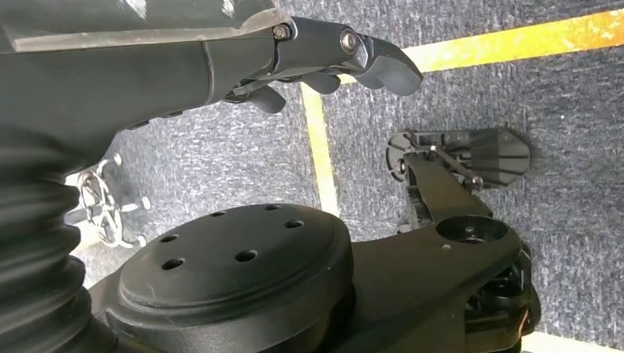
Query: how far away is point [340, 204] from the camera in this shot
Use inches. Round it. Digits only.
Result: 30
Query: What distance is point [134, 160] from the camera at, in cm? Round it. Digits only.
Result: 123
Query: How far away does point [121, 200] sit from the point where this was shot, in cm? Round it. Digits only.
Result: 138
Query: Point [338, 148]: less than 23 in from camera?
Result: no
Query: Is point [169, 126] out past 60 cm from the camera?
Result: yes
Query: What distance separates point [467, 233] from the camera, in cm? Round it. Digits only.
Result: 26
